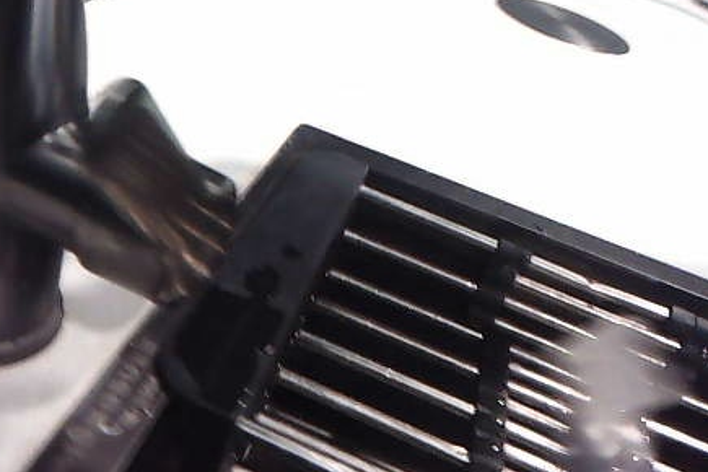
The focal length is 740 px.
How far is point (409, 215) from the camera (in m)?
0.432
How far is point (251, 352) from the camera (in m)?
0.284
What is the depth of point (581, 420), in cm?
41.0
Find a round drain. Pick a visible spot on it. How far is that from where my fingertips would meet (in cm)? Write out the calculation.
Where the fingertips would meet: at (254, 433), depth ≈ 9.5 cm
Round drain: at (549, 20), depth ≈ 90.8 cm
Forward = object depth - fingertip depth = 90.8 - 9.5 = 81.3 cm
Right of the fingertips ≈ 28.3 cm
Down from the fingertips ≈ -18.1 cm
Straight-line distance = √(forward² + right² + down²) = √(81.3² + 28.3² + (-18.1)²) = 88.0 cm
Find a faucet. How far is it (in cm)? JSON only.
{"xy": [39, 179], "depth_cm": 21.7}
